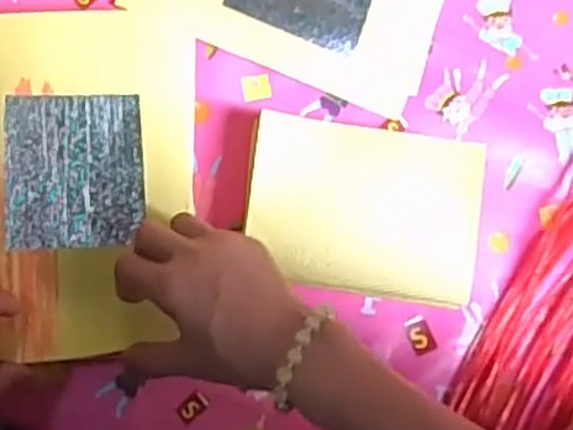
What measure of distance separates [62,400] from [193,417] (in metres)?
0.10

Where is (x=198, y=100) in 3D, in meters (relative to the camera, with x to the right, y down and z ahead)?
(-0.066, -0.084, 0.579)

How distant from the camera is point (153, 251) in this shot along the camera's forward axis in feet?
1.48

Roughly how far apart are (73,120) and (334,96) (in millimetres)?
205

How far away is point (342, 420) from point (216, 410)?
19.4 cm

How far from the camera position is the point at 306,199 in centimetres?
56.1

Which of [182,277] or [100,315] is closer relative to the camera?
[182,277]

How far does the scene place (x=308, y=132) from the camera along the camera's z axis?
1.863 feet

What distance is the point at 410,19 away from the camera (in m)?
0.62

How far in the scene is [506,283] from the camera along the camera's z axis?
2.056 feet

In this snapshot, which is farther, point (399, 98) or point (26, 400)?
point (399, 98)

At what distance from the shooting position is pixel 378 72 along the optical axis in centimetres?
61.5

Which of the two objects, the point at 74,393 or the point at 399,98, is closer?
the point at 74,393

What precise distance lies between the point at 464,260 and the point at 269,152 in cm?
15.5

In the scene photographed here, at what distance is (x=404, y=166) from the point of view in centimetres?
57.9

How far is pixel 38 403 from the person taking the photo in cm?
53.9

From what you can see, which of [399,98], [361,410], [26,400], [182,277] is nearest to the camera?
[361,410]

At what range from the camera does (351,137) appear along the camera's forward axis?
0.58 meters

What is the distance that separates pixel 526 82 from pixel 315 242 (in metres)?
0.22

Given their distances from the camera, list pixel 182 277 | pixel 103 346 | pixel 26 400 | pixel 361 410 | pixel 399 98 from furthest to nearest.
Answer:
1. pixel 399 98
2. pixel 26 400
3. pixel 103 346
4. pixel 182 277
5. pixel 361 410

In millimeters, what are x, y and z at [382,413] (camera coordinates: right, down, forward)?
(46, 97, 394)

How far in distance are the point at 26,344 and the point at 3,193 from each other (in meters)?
0.10

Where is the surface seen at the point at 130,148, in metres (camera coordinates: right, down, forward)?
(-0.104, -0.044, 0.517)
